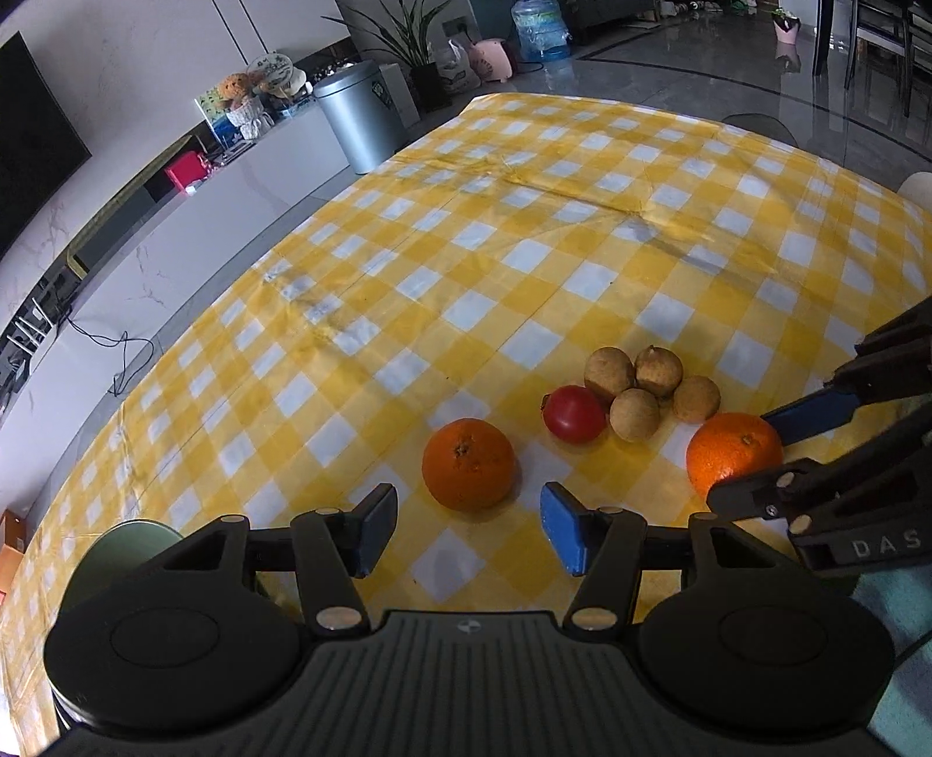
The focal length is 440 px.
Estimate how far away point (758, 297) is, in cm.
22.8
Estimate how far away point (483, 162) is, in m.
0.416
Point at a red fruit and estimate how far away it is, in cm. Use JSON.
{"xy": [574, 412], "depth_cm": 20.6}
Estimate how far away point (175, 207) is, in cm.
118.9
